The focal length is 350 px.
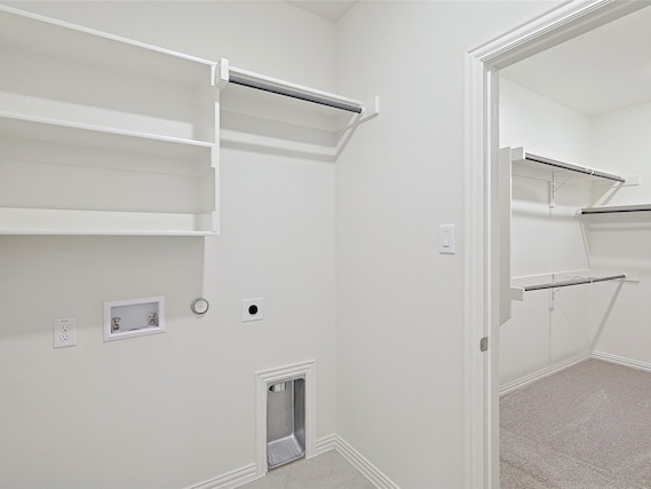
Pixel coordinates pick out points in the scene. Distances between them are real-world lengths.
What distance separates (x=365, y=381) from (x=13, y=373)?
62.6 inches

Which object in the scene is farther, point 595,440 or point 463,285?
point 595,440

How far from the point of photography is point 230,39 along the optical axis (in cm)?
180

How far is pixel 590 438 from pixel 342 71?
284 centimetres

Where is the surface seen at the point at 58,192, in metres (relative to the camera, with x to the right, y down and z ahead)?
(-1.08, -0.21, 1.42)

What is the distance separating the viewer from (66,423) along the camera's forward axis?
4.79ft

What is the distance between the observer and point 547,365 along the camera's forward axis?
3.36 meters

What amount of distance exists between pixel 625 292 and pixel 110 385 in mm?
4617

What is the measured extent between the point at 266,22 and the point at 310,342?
1827 mm

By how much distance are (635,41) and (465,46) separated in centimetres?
186

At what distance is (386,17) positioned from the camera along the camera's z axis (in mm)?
1799

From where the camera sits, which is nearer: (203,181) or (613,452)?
(203,181)

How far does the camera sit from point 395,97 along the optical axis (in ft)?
5.74

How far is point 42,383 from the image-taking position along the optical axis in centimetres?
142

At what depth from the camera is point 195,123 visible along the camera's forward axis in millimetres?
1698

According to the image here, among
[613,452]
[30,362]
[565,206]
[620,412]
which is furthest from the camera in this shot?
[565,206]

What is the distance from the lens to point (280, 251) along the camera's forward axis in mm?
1981

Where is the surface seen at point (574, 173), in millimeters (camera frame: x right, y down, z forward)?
(2303, -655, 3236)

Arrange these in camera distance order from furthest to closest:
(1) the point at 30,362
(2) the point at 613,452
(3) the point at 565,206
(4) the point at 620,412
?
1. (3) the point at 565,206
2. (4) the point at 620,412
3. (2) the point at 613,452
4. (1) the point at 30,362

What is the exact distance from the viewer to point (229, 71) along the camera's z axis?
1.52 m

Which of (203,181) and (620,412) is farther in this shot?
(620,412)

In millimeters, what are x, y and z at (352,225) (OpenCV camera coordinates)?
(161, -113, 2041)

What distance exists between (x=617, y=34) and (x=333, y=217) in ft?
7.20
